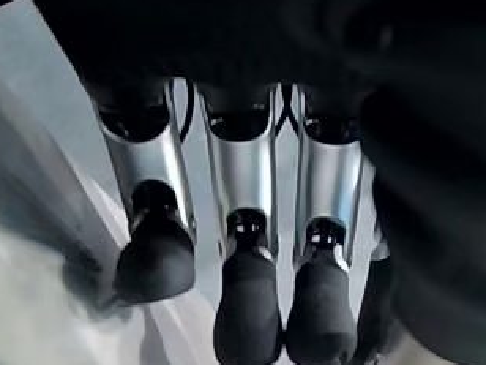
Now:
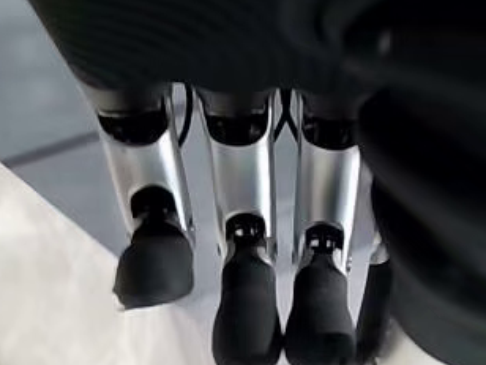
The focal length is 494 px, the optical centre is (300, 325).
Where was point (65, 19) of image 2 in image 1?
on the gripper
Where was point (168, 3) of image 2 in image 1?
on the gripper
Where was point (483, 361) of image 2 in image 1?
on the gripper
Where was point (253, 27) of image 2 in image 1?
on the gripper
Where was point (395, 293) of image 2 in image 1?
on the gripper
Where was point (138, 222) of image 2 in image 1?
on the gripper
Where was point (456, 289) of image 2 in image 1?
on the gripper
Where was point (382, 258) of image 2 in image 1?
on the gripper
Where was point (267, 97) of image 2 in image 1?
on the gripper
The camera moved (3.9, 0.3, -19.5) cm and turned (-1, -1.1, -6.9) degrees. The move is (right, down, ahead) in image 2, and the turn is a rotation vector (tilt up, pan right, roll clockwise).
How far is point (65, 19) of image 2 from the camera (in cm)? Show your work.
Same point in image 1: it moves with the camera, so can't triangulate
Depth ≈ 6.5 cm
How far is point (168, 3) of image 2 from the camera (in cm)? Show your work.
Same point in image 1: it moves with the camera, so can't triangulate
Depth ≈ 6.0 cm
